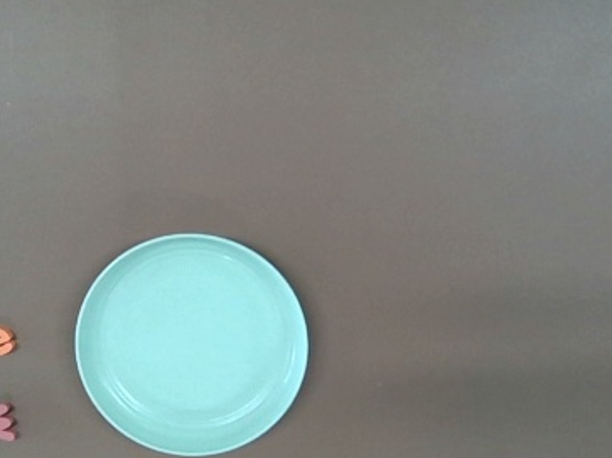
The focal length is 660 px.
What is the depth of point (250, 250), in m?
0.538
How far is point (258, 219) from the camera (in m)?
0.556
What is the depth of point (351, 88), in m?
0.532
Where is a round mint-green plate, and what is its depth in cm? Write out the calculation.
Location: (191, 346)
Edge pixels: (75, 346), (309, 346)
Apparent span = 309 - 75 = 234 px
Real span ~ 20.0 cm
Depth = focal length * real span / apparent span = 660 * 20.0 / 234 = 56.4 cm
